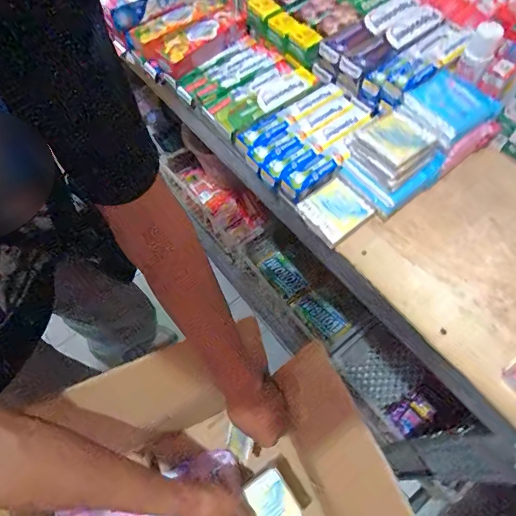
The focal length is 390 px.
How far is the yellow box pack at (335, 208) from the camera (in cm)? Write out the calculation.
Edges: (313, 231), (357, 194)
Actual size ≈ 7.8 cm
Size in the image = √((357 − 313)² + (231 − 194)²) = 57 px
Distance from the camera = focal length × actual size / size in the image = 390 × 7.8 / 57 = 53.4 cm
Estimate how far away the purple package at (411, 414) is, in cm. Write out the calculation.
Edges: (396, 401), (422, 432)
Actual size ≈ 10.1 cm
Size in the image = √((422 − 396)² + (432 − 401)²) = 40 px
Distance from the camera = focal length × actual size / size in the image = 390 × 10.1 / 40 = 98.5 cm
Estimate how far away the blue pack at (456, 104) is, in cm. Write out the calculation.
Edges: (399, 108), (501, 105)
Actual size ≈ 13.8 cm
Size in the image = √((501 − 399)² + (108 − 105)²) = 102 px
Distance from the camera = focal length × actual size / size in the image = 390 × 13.8 / 102 = 52.8 cm
